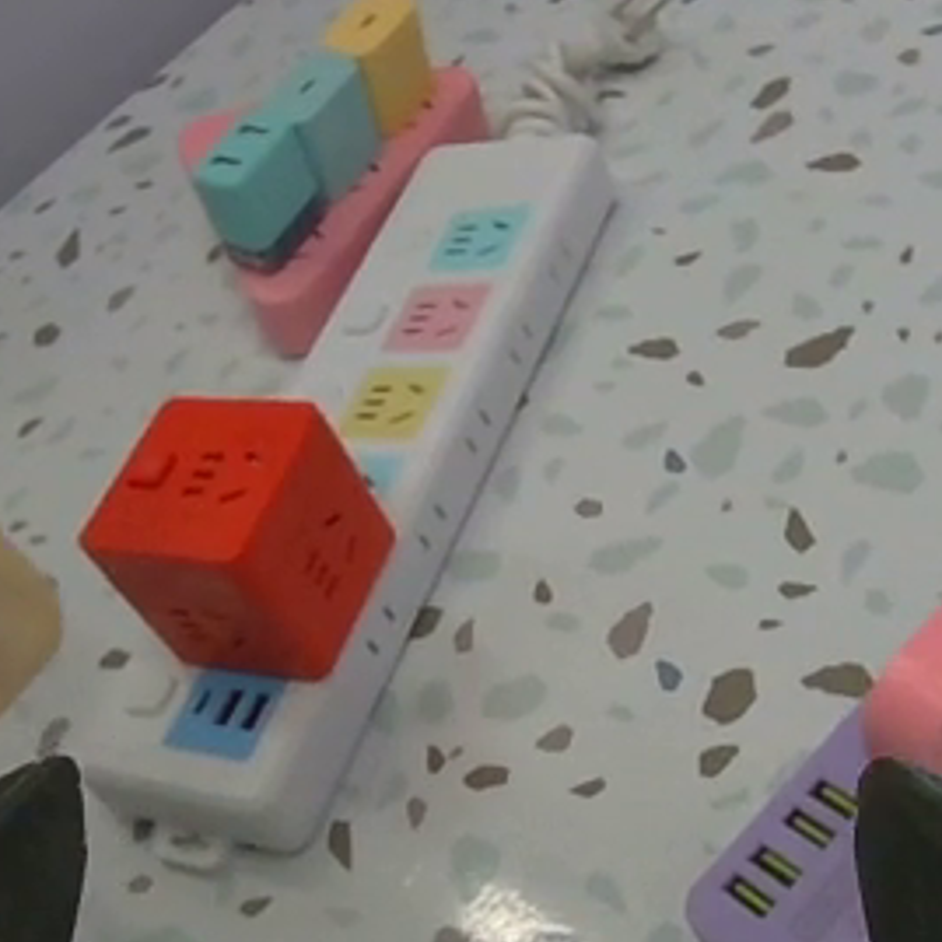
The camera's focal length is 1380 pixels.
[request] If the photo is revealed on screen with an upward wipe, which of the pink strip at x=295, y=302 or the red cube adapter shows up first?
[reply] The red cube adapter.
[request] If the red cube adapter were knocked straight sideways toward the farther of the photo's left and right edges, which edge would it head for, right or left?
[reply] Right.
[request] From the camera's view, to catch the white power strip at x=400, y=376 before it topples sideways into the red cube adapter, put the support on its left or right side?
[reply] Left.
